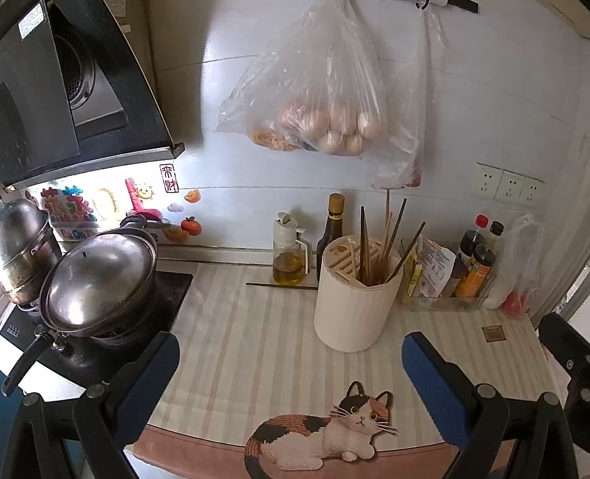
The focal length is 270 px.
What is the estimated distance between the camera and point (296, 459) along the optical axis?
356mm

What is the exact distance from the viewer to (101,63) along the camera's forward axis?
29.8 cm

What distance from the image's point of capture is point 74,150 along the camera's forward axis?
32.4 centimetres

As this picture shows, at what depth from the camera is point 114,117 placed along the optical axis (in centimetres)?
40.7

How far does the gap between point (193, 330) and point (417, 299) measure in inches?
21.82

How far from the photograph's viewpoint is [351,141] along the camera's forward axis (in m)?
0.423

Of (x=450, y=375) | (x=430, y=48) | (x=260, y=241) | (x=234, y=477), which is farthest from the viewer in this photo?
(x=260, y=241)

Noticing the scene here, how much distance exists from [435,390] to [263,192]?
23.29 inches

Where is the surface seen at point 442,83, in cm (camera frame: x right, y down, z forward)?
(30.1, -32.4, 42.5)

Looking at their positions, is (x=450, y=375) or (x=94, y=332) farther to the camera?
(x=94, y=332)

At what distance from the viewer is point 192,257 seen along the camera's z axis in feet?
2.485

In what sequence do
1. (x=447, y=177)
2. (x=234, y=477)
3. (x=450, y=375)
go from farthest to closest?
1. (x=447, y=177)
2. (x=234, y=477)
3. (x=450, y=375)

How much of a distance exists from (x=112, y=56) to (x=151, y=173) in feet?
1.161

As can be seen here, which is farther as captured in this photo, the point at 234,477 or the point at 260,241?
the point at 260,241

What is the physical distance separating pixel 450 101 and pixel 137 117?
24.65 inches

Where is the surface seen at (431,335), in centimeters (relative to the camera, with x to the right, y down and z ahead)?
(32.9, 22.5, 55.9)

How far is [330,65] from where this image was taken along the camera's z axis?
344 mm

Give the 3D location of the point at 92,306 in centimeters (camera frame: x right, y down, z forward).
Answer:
(-41.6, 13.1, 42.7)

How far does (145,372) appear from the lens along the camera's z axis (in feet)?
0.243

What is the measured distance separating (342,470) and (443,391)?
44.0 centimetres

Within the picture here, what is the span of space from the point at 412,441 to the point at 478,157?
629 millimetres

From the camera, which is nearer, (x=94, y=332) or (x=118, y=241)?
(x=94, y=332)

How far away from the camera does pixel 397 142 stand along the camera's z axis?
460 mm
